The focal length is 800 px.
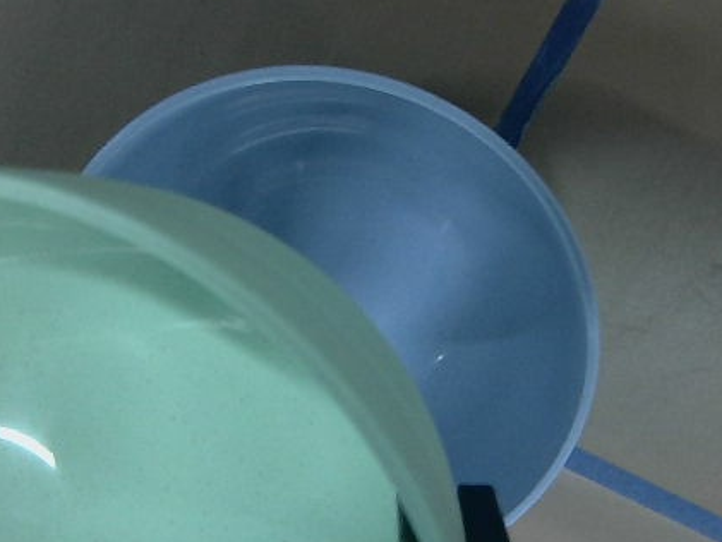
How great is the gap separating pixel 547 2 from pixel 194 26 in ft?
0.370

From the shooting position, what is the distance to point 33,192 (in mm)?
121

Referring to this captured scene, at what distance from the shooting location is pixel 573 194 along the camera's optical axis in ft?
0.866

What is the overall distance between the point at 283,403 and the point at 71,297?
4.7 cm

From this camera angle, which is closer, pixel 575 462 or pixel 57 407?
pixel 57 407

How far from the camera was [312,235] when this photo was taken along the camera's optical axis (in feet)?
0.869

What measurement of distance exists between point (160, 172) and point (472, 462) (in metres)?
0.126

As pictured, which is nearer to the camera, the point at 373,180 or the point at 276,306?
the point at 276,306

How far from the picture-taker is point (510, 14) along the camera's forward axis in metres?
0.246

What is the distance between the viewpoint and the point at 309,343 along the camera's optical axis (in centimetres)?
11.9

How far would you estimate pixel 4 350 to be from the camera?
0.162 m

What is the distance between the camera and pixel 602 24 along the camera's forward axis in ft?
0.803

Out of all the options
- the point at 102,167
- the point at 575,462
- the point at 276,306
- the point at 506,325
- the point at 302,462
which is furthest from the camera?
the point at 575,462

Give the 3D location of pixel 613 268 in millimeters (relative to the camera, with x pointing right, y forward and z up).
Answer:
(87, 272, 1)

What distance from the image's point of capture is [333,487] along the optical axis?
0.164 m

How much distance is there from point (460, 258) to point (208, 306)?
118 millimetres

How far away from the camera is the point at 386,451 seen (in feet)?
0.397

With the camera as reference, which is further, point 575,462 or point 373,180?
point 575,462

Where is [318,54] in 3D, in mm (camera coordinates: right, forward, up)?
(-14, 256, 70)

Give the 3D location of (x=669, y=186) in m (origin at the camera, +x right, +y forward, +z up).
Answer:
(0.102, 0.260, 0.028)

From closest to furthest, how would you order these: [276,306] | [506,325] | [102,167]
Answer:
[276,306]
[102,167]
[506,325]

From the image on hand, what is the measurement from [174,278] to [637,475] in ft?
0.705

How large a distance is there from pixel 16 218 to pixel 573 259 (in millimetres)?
128
